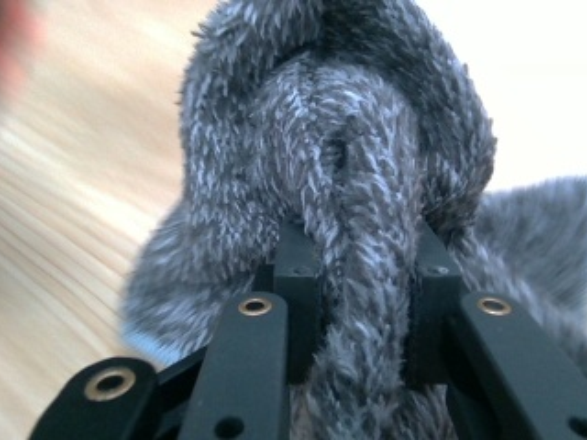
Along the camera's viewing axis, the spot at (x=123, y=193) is 18.2 cm out.
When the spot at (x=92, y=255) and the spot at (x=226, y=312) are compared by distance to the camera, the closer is the spot at (x=226, y=312).
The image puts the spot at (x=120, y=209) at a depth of 17.7 cm.
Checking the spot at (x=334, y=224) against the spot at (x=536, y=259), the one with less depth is the spot at (x=334, y=224).
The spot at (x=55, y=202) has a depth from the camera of 18.3 cm.
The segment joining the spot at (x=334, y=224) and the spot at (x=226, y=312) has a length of 2.8 cm.
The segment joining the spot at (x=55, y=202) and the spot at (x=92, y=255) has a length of 4.0 cm.
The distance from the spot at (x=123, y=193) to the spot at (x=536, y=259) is 16.8 cm.
